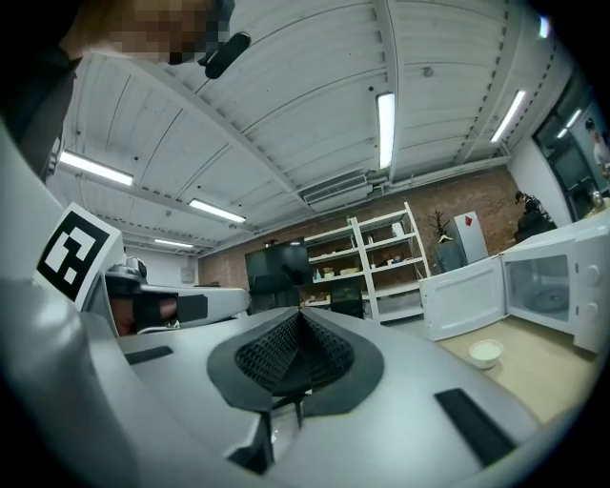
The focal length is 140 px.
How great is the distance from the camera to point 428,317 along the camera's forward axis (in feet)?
1.356

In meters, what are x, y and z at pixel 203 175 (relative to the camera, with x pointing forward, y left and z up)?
(2.022, 1.637, 1.035)

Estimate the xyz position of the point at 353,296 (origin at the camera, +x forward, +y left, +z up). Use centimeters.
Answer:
(189.6, -72.0, -83.1)

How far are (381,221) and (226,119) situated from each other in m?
2.866

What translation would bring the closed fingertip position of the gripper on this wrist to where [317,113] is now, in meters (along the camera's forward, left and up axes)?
(1.331, -0.199, 1.568)

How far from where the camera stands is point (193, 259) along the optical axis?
5.437m

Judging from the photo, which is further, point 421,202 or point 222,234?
point 222,234

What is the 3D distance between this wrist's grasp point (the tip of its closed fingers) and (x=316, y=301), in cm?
278.9

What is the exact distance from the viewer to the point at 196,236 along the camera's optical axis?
432.7 cm

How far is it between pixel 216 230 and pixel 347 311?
165.95 inches

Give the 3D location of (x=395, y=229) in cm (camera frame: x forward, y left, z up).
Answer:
(228.6, -163.4, 15.6)

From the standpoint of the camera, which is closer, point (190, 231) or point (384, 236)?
point (384, 236)

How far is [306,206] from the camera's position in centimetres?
329.5

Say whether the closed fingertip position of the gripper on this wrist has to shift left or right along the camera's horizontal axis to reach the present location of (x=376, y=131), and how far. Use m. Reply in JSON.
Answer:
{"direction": "right", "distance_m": 1.099}

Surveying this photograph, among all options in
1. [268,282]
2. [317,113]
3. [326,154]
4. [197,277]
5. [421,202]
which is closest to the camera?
[268,282]

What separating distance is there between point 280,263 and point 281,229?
192.5cm

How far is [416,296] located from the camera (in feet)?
7.490

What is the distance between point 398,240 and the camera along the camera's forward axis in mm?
2282

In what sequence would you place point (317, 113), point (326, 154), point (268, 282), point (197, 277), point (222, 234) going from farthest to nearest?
point (197, 277), point (222, 234), point (326, 154), point (317, 113), point (268, 282)

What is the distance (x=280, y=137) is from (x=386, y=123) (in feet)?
4.358

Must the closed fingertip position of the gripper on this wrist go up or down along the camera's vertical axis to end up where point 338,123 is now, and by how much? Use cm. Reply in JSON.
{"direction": "up", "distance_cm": 157.2}

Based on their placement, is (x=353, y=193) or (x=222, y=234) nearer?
(x=353, y=193)

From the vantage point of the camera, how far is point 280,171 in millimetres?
2350

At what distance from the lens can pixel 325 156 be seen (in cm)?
217.7

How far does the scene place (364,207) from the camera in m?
3.147

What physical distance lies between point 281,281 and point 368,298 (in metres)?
1.822

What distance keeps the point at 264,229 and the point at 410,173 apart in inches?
163.84
